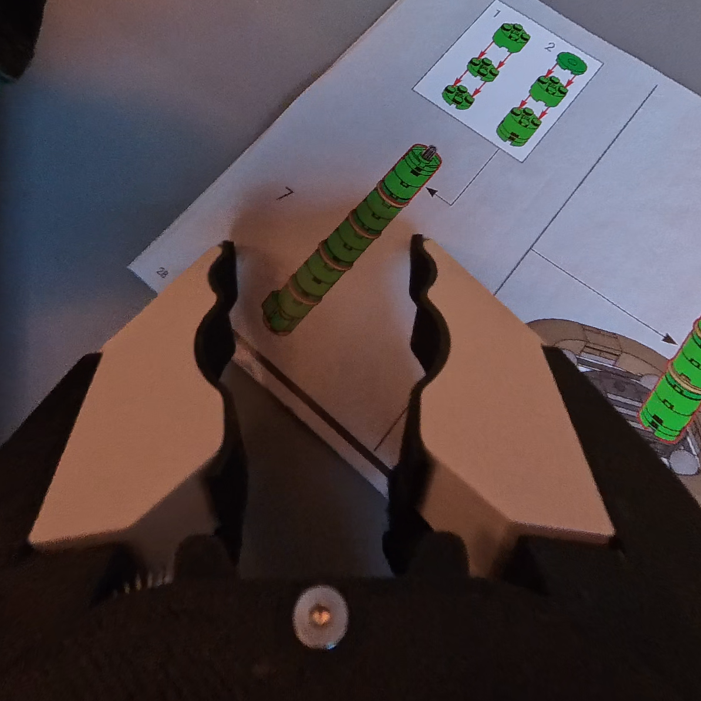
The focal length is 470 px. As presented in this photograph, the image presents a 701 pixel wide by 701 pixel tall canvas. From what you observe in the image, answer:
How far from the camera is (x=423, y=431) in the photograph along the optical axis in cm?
7.9

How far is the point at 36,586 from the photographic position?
2.33 inches

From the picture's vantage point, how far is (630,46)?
0.548ft

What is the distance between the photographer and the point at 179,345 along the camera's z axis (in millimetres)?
93

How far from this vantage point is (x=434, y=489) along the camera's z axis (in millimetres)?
74

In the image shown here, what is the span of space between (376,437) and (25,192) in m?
0.143

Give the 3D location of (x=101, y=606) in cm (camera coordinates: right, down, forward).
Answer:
(-2.7, 2.7, 5.4)

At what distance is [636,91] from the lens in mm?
164

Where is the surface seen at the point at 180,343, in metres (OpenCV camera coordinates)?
(-0.034, -0.002, 0.093)

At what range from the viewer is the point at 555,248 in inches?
6.07

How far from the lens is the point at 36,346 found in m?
0.144

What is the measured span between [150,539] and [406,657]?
0.036 m

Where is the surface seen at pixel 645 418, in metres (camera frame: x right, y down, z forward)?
(0.085, 0.018, 0.146)

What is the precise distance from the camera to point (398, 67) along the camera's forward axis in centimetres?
16.3

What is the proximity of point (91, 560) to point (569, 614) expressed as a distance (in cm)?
5.6

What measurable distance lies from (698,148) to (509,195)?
0.224ft
